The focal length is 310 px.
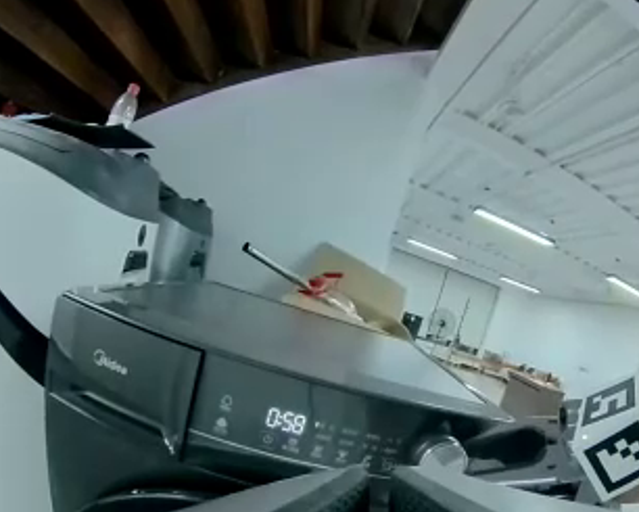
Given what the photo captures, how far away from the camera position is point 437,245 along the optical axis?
5401 mm

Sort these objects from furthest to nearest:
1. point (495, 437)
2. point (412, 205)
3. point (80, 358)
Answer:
point (412, 205) > point (80, 358) > point (495, 437)

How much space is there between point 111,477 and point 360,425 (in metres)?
0.310

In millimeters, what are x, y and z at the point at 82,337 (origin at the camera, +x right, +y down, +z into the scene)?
(-269, 80, 313)

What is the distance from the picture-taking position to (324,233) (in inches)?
69.58

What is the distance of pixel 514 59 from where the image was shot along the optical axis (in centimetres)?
159.9

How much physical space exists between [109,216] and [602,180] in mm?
3307

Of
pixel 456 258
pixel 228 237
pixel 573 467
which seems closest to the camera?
pixel 573 467

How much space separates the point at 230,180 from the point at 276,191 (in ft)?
0.825

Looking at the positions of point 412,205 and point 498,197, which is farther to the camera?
point 412,205

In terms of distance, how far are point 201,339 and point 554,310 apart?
22.672 ft

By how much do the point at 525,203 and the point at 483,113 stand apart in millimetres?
1510

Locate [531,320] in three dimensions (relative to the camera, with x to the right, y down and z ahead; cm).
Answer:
(437.3, 122.9, 552.6)

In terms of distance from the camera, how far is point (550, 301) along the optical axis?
5357 millimetres

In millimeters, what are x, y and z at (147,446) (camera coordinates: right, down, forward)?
(-199, 200, 295)

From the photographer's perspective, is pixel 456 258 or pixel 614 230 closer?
pixel 614 230

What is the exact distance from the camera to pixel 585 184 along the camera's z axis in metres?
2.331

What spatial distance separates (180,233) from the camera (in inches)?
48.05

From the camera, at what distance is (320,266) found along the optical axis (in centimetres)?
168.4

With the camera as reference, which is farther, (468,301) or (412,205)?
(468,301)

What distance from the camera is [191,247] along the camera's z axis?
1.286 metres

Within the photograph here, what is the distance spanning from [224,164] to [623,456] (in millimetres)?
1850

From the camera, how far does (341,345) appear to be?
507 mm
